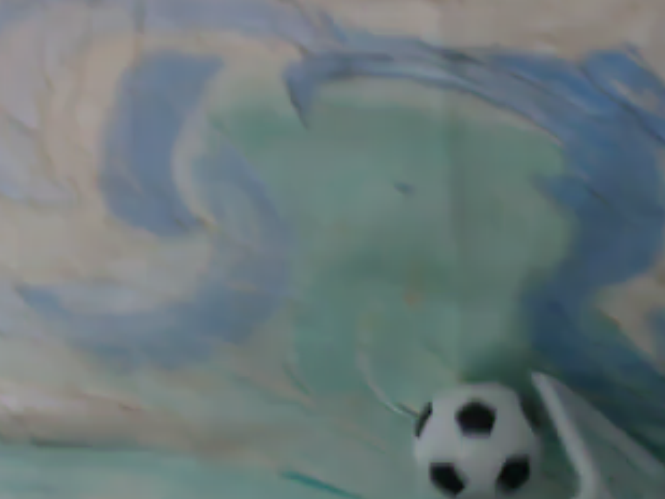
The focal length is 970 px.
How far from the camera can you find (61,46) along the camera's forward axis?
23.8 centimetres

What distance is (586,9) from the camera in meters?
0.238

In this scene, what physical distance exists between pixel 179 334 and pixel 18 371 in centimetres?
4.3

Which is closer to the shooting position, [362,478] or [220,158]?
[220,158]

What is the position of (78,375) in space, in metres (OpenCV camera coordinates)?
(-0.068, 0.034, 0.266)

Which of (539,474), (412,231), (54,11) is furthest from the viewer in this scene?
(539,474)

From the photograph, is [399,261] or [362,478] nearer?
[399,261]

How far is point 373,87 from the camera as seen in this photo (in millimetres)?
243

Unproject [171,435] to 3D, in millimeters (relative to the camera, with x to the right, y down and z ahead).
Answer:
(-44, 52, 273)

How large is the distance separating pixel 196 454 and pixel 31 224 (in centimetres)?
7.8

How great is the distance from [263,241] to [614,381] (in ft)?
0.353

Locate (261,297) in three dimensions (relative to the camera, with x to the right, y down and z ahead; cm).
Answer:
(-1.9, 1.3, 26.0)

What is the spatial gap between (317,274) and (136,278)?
1.84 inches

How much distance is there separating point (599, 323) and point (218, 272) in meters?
0.106

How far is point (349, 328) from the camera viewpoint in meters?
0.264

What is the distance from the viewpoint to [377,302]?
262 mm

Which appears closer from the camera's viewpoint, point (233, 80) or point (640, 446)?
point (233, 80)

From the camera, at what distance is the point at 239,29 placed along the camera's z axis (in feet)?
0.779

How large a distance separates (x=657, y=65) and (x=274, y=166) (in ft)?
0.330

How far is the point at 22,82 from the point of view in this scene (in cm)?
24.0

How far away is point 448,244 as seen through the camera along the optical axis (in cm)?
25.7

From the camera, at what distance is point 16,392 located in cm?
26.7

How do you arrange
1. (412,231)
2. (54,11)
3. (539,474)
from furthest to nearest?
(539,474) → (412,231) → (54,11)
